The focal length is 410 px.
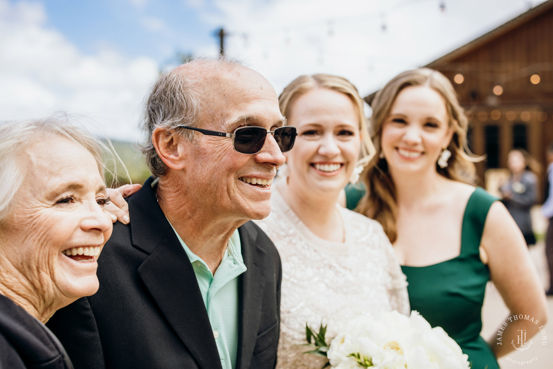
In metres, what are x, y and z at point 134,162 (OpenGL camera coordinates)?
(-0.93, 0.15, -2.68)

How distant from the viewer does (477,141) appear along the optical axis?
1877cm

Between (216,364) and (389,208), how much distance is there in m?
2.02

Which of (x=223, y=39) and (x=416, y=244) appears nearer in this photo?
(x=416, y=244)

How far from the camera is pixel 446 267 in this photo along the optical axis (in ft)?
9.34

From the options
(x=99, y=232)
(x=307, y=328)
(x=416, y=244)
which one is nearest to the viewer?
(x=99, y=232)

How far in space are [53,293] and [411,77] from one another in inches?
106

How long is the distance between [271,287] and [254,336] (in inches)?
11.2

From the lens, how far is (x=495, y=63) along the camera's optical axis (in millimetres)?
18516

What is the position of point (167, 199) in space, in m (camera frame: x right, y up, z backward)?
(-0.50, -0.07, -1.89)

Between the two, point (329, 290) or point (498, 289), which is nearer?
point (329, 290)

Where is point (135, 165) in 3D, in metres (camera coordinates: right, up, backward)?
(-2.70, 0.36, -7.84)

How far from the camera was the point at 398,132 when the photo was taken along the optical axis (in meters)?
2.99

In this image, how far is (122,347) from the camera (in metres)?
1.54

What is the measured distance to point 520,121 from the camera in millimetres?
18750

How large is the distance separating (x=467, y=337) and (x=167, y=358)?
214 centimetres

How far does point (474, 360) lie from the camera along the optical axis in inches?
107

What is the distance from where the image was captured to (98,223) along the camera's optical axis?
125 cm

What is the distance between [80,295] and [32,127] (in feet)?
1.70

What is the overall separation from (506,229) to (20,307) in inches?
113

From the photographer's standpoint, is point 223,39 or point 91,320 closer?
point 91,320

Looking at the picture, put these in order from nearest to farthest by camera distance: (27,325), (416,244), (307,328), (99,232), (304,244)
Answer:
1. (27,325)
2. (99,232)
3. (307,328)
4. (304,244)
5. (416,244)

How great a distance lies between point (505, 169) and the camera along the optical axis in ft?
61.8
